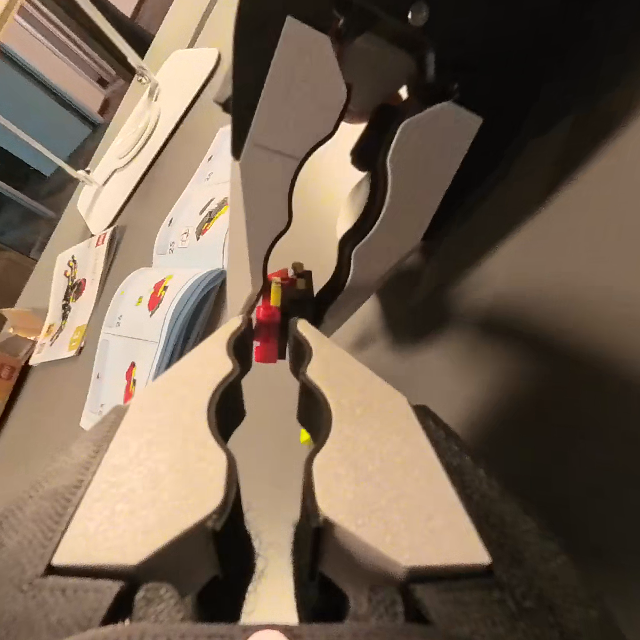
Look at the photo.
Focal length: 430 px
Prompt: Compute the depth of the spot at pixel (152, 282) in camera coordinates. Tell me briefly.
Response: Roughly 29.1 centimeters from the viewpoint.

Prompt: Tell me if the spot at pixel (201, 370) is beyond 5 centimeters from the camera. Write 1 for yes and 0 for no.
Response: 1

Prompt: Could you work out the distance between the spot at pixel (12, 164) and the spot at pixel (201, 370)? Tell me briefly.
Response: That's roughly 544.3 centimeters.

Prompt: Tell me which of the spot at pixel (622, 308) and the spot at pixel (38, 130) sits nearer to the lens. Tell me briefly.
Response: That would be the spot at pixel (622, 308).

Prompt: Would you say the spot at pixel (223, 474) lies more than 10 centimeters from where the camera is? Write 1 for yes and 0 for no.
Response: 0

